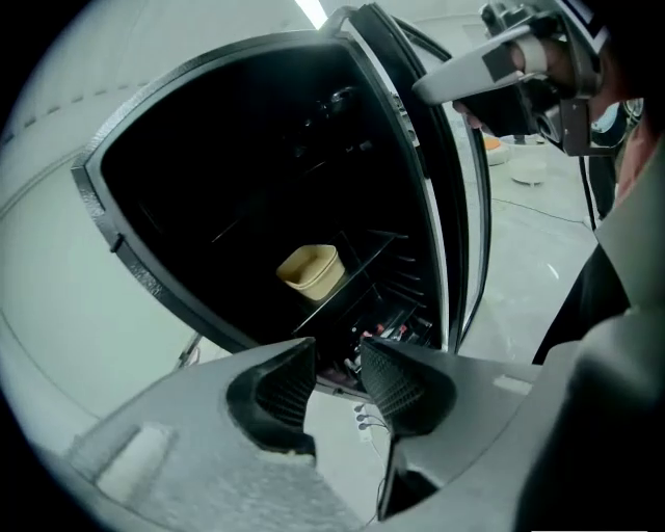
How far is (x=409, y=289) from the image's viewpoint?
468mm

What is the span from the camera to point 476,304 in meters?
0.619

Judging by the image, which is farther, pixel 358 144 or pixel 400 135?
pixel 358 144

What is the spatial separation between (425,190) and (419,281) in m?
0.257

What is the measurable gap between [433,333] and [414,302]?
196mm

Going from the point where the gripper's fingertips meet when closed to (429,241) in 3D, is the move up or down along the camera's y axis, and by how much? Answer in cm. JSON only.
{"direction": "up", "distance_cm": 9.7}

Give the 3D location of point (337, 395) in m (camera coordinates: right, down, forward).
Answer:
(0.006, 0.283, 0.277)

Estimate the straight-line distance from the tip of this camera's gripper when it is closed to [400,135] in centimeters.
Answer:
26.1

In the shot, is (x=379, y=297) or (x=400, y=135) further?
(x=379, y=297)

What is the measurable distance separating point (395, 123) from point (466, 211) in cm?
17.6

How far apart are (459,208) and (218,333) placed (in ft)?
1.219

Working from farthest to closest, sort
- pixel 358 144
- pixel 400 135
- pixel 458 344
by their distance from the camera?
pixel 458 344
pixel 358 144
pixel 400 135

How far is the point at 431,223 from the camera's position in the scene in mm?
257

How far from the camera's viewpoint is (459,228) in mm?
225

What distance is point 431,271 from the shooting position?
334mm

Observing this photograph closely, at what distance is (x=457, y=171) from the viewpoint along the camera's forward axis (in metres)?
0.171

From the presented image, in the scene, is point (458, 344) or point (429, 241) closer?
point (429, 241)

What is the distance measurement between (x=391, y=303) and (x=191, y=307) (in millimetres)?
615

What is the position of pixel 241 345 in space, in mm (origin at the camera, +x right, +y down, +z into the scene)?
(-110, 98, 158)

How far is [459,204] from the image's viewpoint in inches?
7.87

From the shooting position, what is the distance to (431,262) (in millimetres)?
316

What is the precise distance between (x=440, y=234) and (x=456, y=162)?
13.6 centimetres

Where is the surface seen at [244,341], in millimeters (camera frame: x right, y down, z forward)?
(-105, 92, 159)

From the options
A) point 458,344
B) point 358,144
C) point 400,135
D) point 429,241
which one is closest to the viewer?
point 400,135

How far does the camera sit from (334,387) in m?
0.271

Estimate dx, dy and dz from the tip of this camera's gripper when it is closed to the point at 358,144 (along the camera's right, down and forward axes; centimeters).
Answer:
(3.5, -26.0, 12.2)
